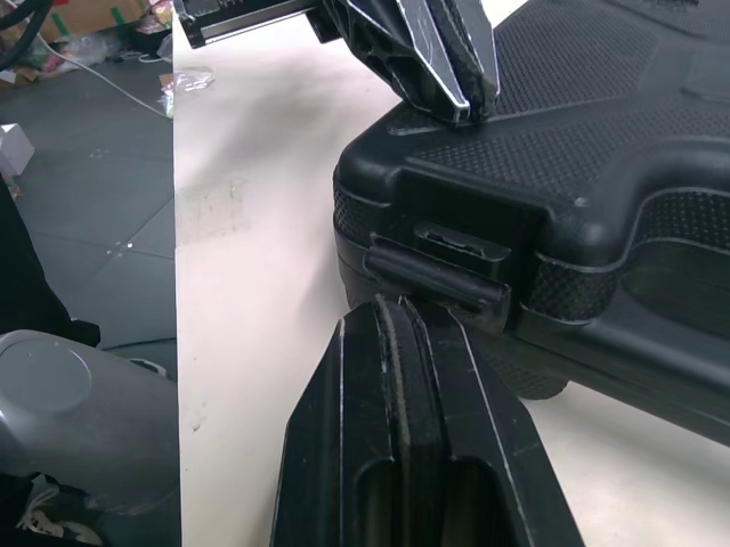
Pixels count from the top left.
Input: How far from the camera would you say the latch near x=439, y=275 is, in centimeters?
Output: Approx. 9.0 cm
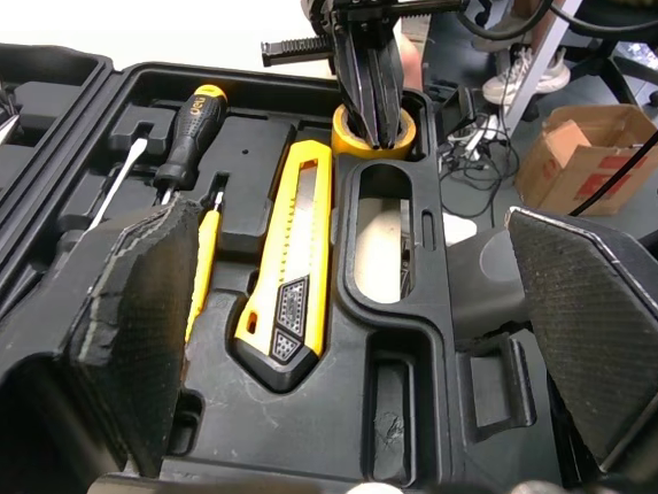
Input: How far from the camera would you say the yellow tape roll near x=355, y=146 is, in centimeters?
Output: Approx. 24.3 cm
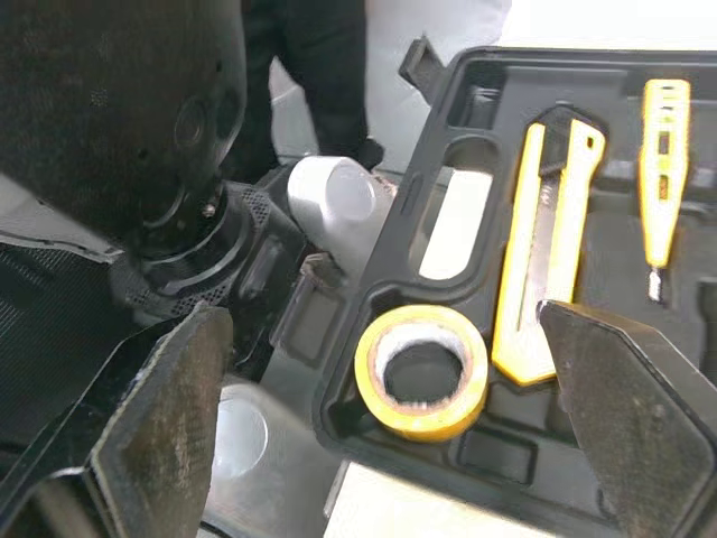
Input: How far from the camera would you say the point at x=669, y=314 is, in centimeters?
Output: Approx. 16.1 cm
